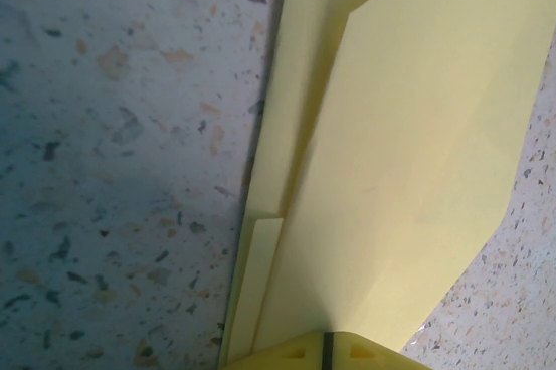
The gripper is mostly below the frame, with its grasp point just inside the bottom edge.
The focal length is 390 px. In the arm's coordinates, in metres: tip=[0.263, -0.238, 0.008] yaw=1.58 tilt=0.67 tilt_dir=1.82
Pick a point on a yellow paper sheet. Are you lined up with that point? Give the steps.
Yellow paper sheet: at (414, 150)
Going straight down, the gripper lands at: (322, 349)
Offset right in the image ≈ 0.025 m
Offset up in the image ≈ 0.046 m
Image right, in the arm's axes = (cos(yaw), sin(yaw)) = (cos(1.58), sin(1.58)) = (-0.009, 1.000)
Image up, in the arm's axes = (-sin(yaw), cos(yaw)) = (-1.000, -0.009)
Move = offset right · image right + offset up · image up = 0.025 · (-0.009, 1.000) + 0.046 · (-1.000, -0.009) = (-0.046, 0.025) m
Goal = tip + move = (0.263, -0.238) + (-0.046, 0.025) = (0.217, -0.213) m
Length of the move = √((-0.046)² + 0.025²) = 0.052 m
Lined up (within 0.02 m)? 0.052 ≥ 0.02, so no
